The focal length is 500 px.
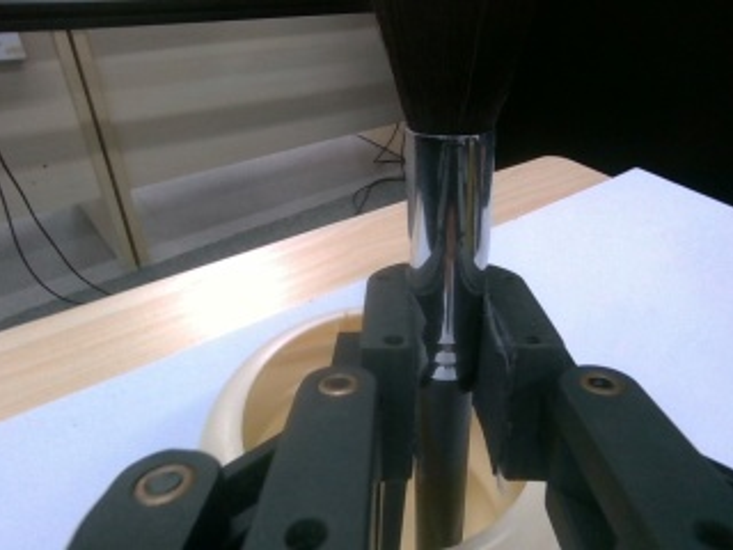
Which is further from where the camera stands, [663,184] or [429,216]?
[663,184]

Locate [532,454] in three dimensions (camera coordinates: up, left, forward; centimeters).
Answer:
(-2.9, -2.7, 7.8)

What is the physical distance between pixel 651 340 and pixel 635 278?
68 millimetres

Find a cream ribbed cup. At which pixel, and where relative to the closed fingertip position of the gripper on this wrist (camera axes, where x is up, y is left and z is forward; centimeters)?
(253,397), offset (-2.6, 4.7, 2.4)

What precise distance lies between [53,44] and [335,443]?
4.306 ft

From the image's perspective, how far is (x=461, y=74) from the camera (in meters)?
0.067

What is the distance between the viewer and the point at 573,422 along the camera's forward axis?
64 millimetres

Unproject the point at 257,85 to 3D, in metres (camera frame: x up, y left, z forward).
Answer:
(0.534, 0.305, 1.420)

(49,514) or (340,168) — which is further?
(340,168)

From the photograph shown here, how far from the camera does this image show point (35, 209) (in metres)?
1.202

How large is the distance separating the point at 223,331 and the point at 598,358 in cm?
23.2

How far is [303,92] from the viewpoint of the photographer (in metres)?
1.523

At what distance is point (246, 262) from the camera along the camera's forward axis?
1.271 feet

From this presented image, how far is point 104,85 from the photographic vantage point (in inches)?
46.60

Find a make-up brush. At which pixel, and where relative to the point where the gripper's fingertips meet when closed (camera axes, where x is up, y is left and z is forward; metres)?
(450, 230), offset (0.015, 0.003, -0.033)

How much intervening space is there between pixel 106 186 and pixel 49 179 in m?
0.124

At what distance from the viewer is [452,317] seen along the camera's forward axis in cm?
8.7

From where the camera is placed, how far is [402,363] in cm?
7.5

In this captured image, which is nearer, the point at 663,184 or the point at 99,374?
the point at 99,374
